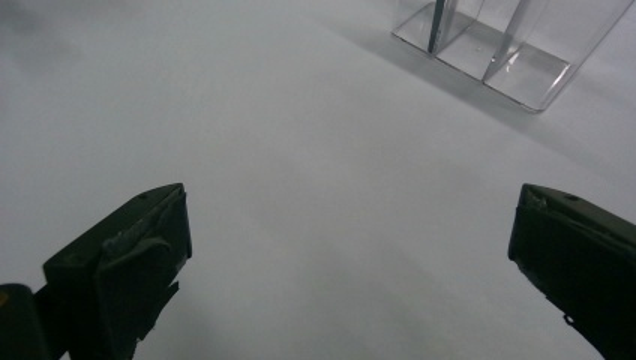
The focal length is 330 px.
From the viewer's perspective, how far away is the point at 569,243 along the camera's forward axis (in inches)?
2.76

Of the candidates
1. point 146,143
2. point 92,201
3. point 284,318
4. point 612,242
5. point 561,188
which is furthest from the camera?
point 146,143

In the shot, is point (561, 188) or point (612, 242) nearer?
point (612, 242)

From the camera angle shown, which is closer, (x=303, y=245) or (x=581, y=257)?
(x=581, y=257)

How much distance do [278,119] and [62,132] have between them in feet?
0.534

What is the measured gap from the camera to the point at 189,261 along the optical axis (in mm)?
184

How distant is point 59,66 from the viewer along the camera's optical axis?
27.7cm

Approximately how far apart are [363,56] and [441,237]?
152 millimetres

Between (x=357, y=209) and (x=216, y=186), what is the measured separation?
0.295 feet

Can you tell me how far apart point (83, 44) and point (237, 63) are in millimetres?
151

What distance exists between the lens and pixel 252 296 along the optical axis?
0.566 ft

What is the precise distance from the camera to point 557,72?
0.738 ft

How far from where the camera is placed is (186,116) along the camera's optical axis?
239mm

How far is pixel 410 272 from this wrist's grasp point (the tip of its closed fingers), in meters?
0.084

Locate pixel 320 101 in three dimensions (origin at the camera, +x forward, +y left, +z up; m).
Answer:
(0.235, -0.002, 0.056)

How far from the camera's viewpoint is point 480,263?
0.172 metres

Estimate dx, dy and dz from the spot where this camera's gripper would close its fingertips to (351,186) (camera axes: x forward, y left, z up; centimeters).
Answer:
(8.7, -1.2, 0.2)

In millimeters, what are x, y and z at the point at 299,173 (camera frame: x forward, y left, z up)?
(207, 12, 4)

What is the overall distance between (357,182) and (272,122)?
76 mm

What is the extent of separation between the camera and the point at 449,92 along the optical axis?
230 millimetres

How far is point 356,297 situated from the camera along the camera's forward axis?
16.8 cm

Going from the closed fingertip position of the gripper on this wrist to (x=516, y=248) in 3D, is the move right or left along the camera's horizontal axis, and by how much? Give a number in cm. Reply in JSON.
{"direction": "right", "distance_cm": 4.3}

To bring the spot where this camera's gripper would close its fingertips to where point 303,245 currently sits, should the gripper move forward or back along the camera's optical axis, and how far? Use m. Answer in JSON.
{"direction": "forward", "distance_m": 0.071}

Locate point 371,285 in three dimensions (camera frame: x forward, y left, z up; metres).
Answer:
(0.170, -0.028, -0.056)

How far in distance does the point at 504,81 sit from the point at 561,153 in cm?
6.3

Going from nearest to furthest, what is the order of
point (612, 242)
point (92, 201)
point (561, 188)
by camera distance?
point (612, 242) → point (561, 188) → point (92, 201)
